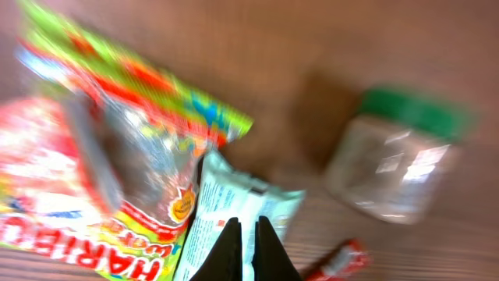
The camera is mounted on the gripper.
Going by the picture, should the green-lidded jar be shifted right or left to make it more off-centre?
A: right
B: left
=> A: right
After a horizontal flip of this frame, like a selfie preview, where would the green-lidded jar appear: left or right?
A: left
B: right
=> A: left
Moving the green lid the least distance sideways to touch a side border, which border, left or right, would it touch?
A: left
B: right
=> B: right
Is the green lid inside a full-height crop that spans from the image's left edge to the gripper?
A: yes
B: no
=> B: no
